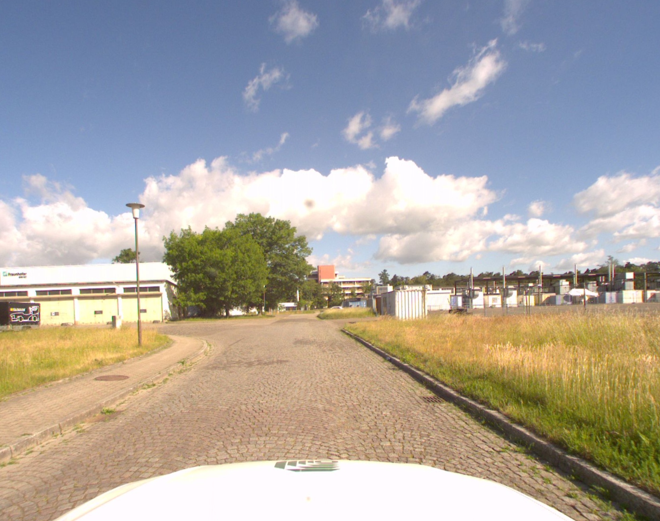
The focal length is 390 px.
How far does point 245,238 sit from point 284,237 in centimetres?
1044

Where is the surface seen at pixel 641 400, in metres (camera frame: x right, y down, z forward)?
(3.37, 1.52, 4.36)

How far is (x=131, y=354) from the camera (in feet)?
37.6

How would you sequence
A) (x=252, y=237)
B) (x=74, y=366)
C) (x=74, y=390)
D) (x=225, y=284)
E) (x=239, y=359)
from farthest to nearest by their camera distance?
(x=252, y=237) → (x=225, y=284) → (x=239, y=359) → (x=74, y=366) → (x=74, y=390)

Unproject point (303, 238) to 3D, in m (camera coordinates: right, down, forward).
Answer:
(-4.71, -3.62, 65.62)

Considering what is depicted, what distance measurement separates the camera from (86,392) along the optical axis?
679cm

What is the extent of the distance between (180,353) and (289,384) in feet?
23.5

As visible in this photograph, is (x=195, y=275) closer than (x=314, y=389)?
No

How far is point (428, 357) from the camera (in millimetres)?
9285

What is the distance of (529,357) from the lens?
752 centimetres

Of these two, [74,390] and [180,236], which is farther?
[180,236]

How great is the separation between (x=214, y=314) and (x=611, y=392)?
197ft

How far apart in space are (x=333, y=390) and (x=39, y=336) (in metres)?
17.5

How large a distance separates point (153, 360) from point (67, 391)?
14.7 feet

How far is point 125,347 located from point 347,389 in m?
9.36

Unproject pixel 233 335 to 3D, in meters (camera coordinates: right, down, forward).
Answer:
(-5.95, 4.44, 22.91)

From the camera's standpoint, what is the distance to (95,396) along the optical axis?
21.7ft

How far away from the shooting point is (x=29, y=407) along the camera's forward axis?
18.9ft

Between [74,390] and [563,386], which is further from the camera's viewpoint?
[74,390]

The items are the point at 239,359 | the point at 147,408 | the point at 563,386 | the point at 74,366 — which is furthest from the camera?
the point at 239,359

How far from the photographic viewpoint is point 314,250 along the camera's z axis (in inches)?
2676

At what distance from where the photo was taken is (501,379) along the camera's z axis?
20.9 feet

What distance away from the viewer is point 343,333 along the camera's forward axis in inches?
886
